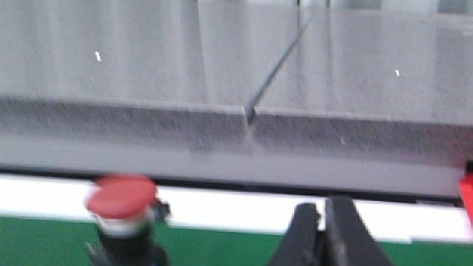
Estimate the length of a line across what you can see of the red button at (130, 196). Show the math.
Physical span ≈ 3.2 cm
Edge pixels: (89, 196), (155, 196)
Span in the image = 155 − 89 = 66 px
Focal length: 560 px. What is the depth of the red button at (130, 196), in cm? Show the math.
Depth = focal length × physical span ÷ span in the image = 560 × 3.2 ÷ 66 = 27.2 cm
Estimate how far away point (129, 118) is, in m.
0.565
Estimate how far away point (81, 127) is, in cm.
57.4
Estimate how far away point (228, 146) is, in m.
0.567
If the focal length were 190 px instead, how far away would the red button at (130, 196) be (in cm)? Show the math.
Depth = focal length × physical span ÷ span in the image = 190 × 3.2 ÷ 66 = 9.2 cm
